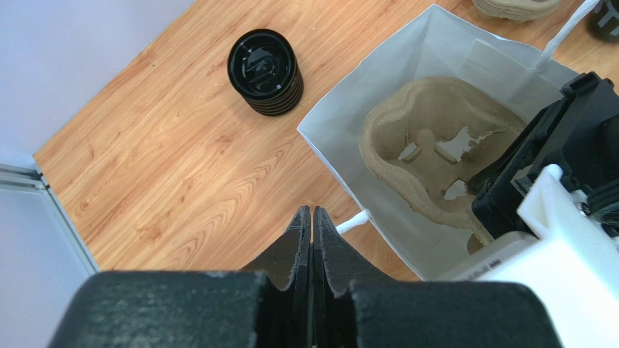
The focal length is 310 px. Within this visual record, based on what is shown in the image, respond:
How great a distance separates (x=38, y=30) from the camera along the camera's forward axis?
430 millimetres

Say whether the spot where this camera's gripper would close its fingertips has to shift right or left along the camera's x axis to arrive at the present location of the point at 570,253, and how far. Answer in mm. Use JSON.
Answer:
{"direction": "right", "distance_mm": 64}

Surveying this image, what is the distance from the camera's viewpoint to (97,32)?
1.579 ft

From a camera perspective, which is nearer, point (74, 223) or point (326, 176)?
point (326, 176)

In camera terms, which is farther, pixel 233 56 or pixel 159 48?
pixel 159 48

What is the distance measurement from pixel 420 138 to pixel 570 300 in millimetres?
186

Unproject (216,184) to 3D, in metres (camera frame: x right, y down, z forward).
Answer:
(-0.150, 0.012, 0.485)

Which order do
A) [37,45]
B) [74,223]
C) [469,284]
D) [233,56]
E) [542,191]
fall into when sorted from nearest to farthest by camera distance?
[469,284], [542,191], [233,56], [37,45], [74,223]

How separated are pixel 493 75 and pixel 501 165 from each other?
0.063 m

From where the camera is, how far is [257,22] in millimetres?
518

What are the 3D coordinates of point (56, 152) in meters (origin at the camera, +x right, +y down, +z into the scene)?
(-0.458, -0.043, 0.554)

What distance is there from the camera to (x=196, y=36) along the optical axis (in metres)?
0.536

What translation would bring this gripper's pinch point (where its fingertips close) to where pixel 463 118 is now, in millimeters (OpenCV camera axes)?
(113, -63, 85)

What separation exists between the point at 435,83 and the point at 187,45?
0.462 meters

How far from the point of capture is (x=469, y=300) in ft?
0.103

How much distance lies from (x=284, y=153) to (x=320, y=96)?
102 mm

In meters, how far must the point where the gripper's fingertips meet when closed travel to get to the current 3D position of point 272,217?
0.318

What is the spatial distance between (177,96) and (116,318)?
1.827 ft

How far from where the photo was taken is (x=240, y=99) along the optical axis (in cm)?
50.1

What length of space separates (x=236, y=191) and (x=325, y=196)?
13.7 centimetres

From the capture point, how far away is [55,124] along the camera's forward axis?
0.549m

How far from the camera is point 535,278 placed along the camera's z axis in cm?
7.9

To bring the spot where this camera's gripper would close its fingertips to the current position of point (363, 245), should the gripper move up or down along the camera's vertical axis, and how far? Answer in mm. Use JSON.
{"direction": "down", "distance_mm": 74}

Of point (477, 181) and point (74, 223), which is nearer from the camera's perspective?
point (477, 181)

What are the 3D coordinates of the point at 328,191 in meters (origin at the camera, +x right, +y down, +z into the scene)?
(0.020, 0.021, 0.449)

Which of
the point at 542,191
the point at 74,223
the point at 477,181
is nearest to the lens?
the point at 542,191

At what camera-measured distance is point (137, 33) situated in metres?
0.525
